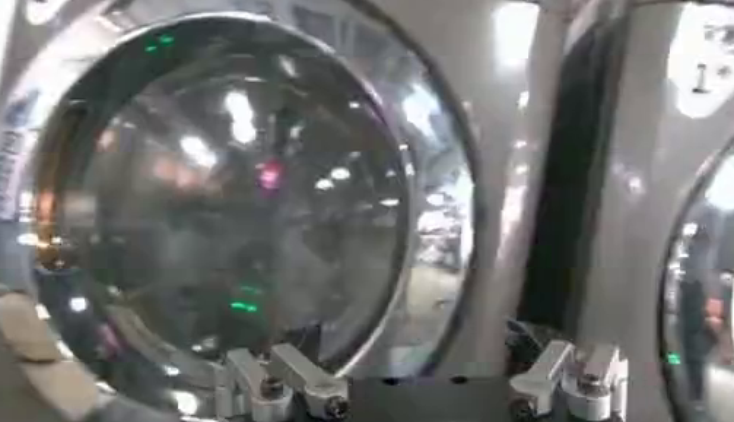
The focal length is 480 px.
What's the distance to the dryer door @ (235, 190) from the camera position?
22.8 in
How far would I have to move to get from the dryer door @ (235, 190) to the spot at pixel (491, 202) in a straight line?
11.9 in
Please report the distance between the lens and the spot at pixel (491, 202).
21.1 in
